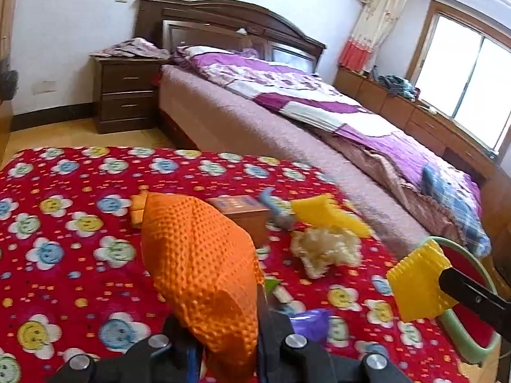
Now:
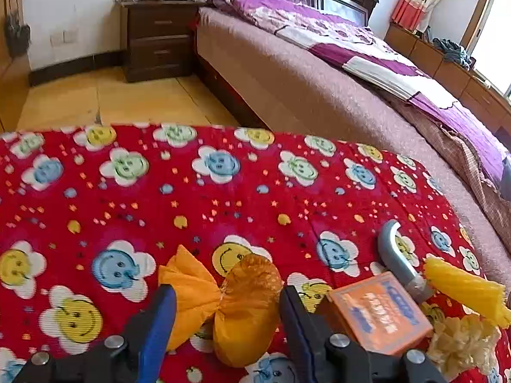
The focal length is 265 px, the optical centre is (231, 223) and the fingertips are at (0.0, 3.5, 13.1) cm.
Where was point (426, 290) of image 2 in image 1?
[291, 218]
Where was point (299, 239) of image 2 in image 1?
[206, 196]
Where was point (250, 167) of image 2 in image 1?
[183, 167]
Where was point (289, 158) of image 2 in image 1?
[207, 163]
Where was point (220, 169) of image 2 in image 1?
[166, 167]
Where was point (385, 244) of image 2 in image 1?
[262, 199]
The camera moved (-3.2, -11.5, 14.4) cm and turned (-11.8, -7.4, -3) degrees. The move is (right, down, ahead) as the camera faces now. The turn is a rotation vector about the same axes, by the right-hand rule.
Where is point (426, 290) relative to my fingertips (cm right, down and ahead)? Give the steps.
Same point in image 1: (291, 218)
Lens distortion: too large to triangulate
Depth by eye ≈ 15.3 cm
Right of the camera ≈ 14.6 cm
Down from the camera ≈ 5.0 cm
From the fingertips = (right, down, depth) - fingertips = (14.6, 5.0, 15.3) - (0.0, 3.5, 13.1) = (14.6, 1.5, 2.2) cm
Would closing now pinch that exact spot? no
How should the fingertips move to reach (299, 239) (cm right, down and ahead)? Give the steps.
Same point in image 1: (206, 196)
Lens distortion: small
Corrected for the turn = (206, 196) rotated by (11.8, 7.4, 3) degrees = (243, 139)
Shift in y = 139 - 239 = -100 px
Pixels from centre = 139 - 223 = -84 px
Depth = (focal length · move down - pixels from centre · move ahead) / shift = (265 · (-11.5) - (-84) · 14.4) / (-100) = (-3047.5 - (-1209.6)) / (-100) = -1837.9 / (-100) = 18.4 cm
Right of the camera ≈ 4.9 cm
Down from the camera ≈ 1.2 cm
From the fingertips = (right, down, depth) - fingertips = (4.9, 1.2, 18.4) - (0.0, 3.5, 13.1) = (4.9, -2.3, 5.3) cm
Would closing now pinch that exact spot? no
